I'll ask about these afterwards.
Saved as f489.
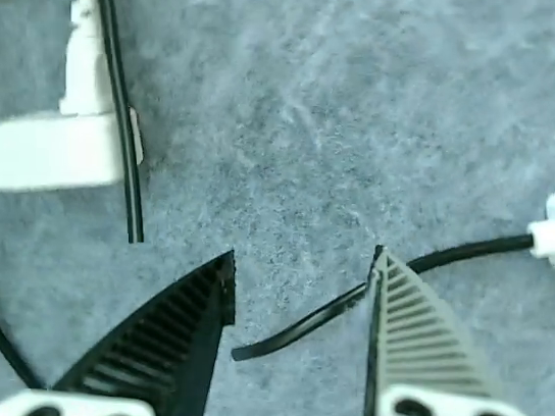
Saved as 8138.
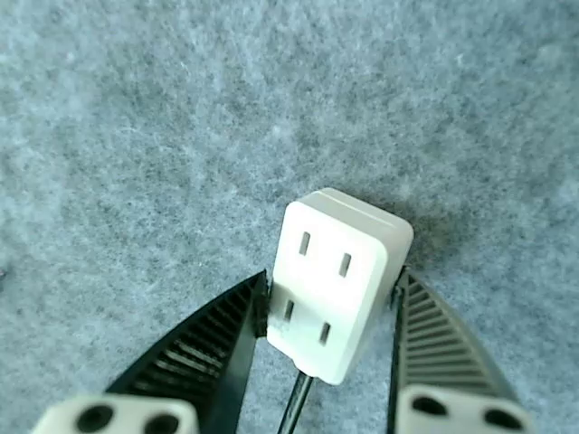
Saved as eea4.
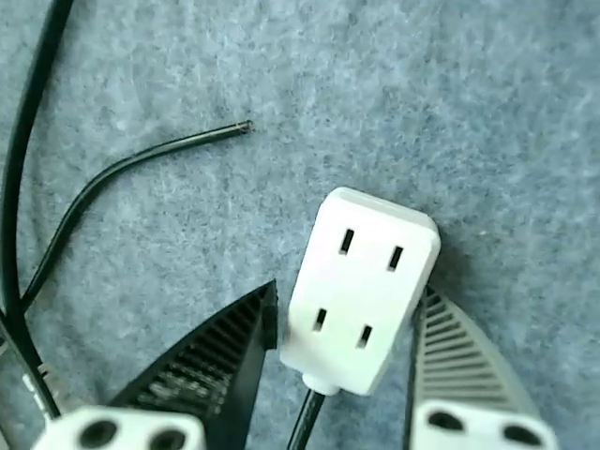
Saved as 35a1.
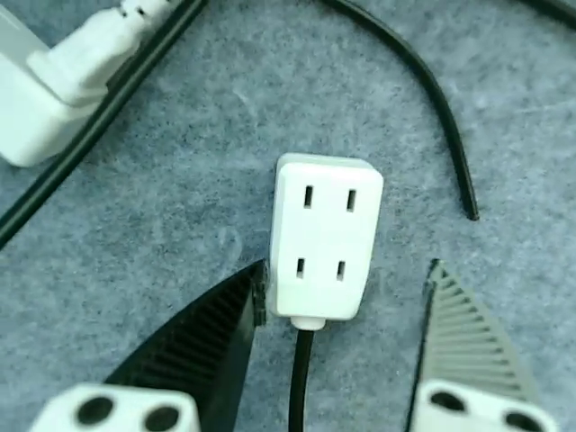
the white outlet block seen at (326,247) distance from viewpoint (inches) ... 4
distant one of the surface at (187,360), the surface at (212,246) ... surface at (212,246)
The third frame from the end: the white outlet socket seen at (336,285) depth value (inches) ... 4
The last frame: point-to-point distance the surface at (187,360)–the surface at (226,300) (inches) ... 1
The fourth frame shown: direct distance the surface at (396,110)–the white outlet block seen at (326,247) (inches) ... 2
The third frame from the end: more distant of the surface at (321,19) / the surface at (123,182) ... surface at (123,182)
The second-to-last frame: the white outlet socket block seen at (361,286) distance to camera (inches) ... 4
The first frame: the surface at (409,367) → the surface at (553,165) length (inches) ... 4
